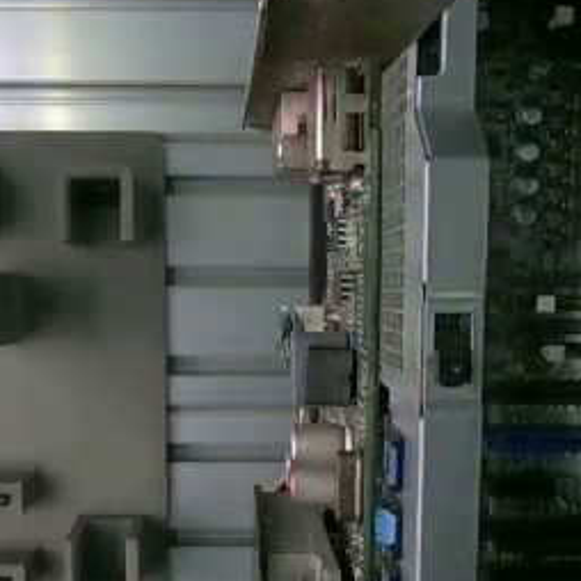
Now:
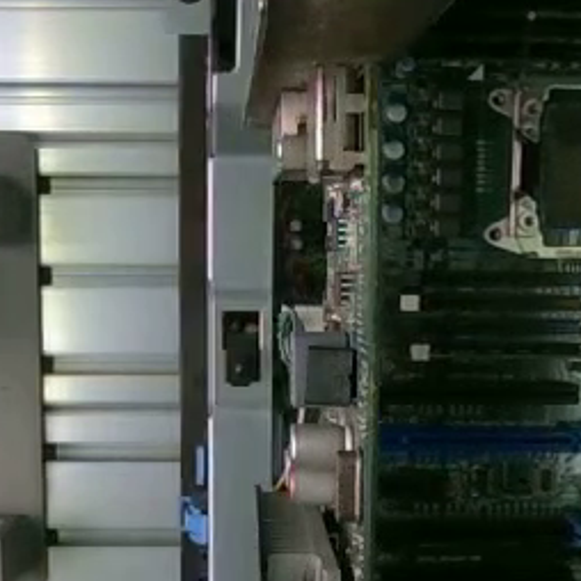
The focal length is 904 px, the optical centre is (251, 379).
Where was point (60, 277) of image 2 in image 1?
[186, 279]
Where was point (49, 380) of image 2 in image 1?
[174, 381]
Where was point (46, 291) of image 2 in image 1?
[173, 292]
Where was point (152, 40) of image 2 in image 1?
hidden
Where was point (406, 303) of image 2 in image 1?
[542, 304]
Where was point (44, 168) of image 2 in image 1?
[172, 169]
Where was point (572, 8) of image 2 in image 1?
out of view
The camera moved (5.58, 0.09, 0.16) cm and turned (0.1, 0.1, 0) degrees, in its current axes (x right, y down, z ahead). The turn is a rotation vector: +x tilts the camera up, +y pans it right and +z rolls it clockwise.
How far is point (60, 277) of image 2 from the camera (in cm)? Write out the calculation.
Same point in image 1: (186, 279)
Lens distortion: small
With the camera's turn undone = (186, 279) rotated by (-0.1, -0.1, 0) degrees = (184, 281)
Shift in x = 184 − 60 = 124 px
Pixels from centre = 184 − 251 = -67 px
Depth = (focal length × move right − pixels from centre × move ahead) / shift = (904 × 5.58 − (-67) × 0.16) / 124 = (5044.32 − (-10.72)) / 124 = 5055.04 / 124 = 40.8 cm
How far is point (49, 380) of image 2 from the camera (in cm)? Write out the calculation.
Same point in image 1: (174, 381)
Lens distortion: small
With the camera's turn undone = (174, 381) rotated by (-0.1, -0.1, 0) degrees = (172, 383)
Shift in x = 172 − 49 = 123 px
Pixels from centre = 172 − 251 = -79 px
Depth = (focal length × move right − pixels from centre × move ahead) / shift = (904 × 5.58 − (-79) × 0.16) / 123 = (5044.32 − (-12.64)) / 123 = 5056.96 / 123 = 41.1 cm
